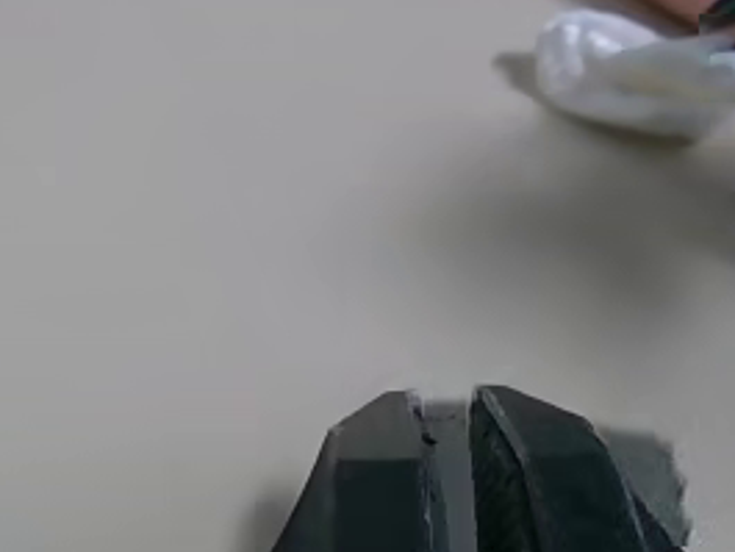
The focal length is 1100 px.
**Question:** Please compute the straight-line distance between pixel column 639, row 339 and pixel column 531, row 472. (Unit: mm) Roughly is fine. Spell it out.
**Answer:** one hundred ninety millimetres

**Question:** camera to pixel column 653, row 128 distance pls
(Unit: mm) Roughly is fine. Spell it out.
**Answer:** three hundred thirty-eight millimetres

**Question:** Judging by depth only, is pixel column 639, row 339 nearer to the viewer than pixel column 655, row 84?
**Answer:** yes

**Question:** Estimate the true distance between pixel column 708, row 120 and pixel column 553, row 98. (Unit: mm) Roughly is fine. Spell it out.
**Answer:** forty-eight millimetres

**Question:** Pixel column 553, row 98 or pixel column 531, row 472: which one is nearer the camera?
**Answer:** pixel column 531, row 472

